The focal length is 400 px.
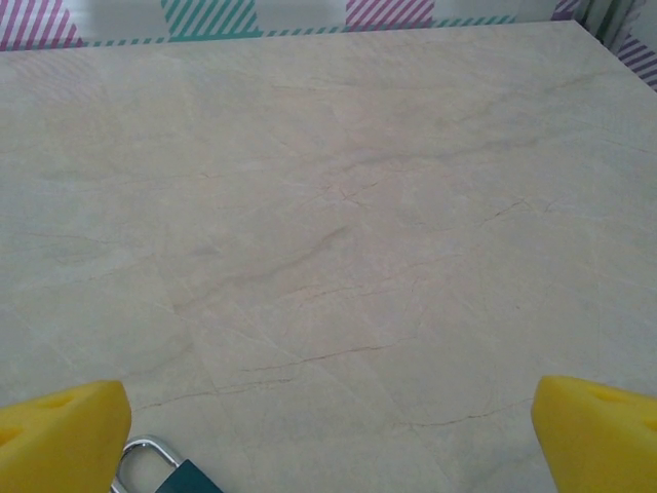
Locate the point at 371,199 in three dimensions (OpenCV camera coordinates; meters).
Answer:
(0.027, -0.027, 0.229)

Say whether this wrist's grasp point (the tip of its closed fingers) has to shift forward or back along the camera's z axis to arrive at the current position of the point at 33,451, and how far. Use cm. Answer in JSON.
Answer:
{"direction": "back", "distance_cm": 2.7}

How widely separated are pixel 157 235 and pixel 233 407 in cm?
10.6

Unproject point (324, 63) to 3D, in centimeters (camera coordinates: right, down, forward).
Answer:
(0.1, -15.4, 33.4)

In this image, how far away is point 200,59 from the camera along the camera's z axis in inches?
13.61

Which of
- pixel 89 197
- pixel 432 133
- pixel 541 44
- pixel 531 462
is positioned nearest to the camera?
pixel 531 462

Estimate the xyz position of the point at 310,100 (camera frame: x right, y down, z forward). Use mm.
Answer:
(-10, -109, 298)

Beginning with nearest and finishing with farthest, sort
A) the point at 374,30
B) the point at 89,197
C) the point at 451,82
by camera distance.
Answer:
1. the point at 89,197
2. the point at 451,82
3. the point at 374,30

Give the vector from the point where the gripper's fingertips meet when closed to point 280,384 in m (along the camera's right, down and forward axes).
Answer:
(-0.019, 0.020, 0.069)

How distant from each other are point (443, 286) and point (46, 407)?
0.159 meters

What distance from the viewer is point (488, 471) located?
14.0 centimetres

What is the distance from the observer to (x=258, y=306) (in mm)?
186

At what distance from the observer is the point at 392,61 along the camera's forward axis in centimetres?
33.4

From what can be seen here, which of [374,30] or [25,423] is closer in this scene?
[25,423]

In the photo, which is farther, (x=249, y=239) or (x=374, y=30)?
(x=374, y=30)

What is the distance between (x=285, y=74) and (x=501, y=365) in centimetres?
26.7

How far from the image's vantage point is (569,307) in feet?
0.594

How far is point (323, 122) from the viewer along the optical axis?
279 millimetres

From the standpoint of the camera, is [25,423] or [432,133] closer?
[25,423]

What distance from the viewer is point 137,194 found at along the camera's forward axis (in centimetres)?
23.7

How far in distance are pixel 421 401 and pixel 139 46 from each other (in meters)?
0.381

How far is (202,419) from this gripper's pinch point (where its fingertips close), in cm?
8.4

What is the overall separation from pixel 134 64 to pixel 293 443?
33.7 centimetres

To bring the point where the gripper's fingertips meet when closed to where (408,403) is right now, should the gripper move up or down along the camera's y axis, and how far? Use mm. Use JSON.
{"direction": "down", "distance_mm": 25}

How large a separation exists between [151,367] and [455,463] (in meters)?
0.125

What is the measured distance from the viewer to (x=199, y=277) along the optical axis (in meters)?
0.198

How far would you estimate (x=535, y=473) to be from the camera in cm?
13.9
